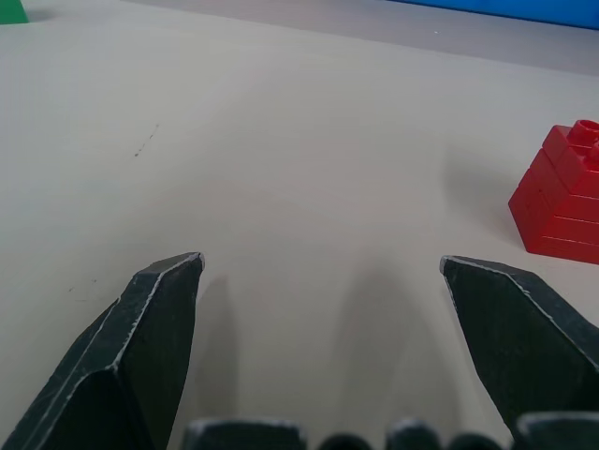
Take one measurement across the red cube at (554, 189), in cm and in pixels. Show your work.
True size: about 4.9 cm
Edge pixels: (554, 126), (554, 257)
Apparent size = 257 - 126 = 131 px
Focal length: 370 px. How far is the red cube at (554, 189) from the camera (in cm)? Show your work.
Distance = focal length * true size / apparent size = 370 * 4.9 / 131 = 13.8 cm
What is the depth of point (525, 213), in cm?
14.7
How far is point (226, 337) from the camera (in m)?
0.105
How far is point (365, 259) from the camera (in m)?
0.130
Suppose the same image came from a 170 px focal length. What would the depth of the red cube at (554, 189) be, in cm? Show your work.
Distance = focal length * true size / apparent size = 170 * 4.9 / 131 = 6.4 cm
